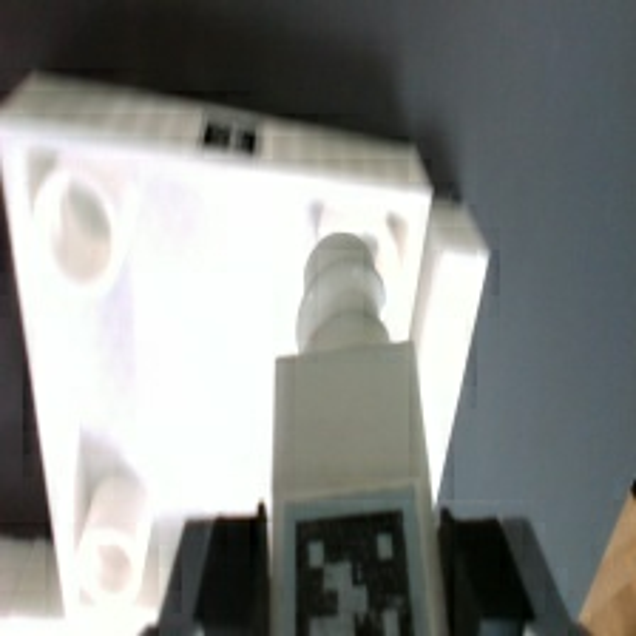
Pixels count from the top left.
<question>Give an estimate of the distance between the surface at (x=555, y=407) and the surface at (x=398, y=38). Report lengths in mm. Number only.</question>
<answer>159</answer>
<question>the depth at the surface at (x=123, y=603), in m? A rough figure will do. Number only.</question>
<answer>0.24</answer>
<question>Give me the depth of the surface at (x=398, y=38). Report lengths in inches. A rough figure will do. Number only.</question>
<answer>7</answer>
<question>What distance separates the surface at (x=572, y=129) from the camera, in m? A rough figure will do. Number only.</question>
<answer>0.21</answer>
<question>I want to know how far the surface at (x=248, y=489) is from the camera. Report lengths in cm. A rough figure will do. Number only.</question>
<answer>26</answer>
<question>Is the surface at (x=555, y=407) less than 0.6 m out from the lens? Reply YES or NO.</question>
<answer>YES</answer>
